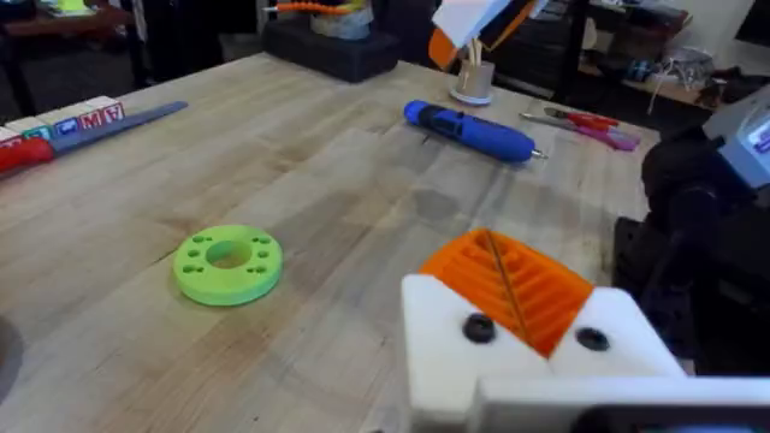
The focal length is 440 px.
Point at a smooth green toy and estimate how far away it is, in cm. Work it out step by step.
Position in the image: (229, 260)
Opposite edges: (173, 265), (280, 265)
Size in pixels = 280 - 173 = 107 px
Actual size: about 8.7 cm
Distance = focal length * actual size / size in pixels = 440 * 8.7 / 107 = 35.8 cm
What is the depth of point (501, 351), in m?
0.105
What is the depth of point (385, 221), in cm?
48.4
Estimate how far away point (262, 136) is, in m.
0.606
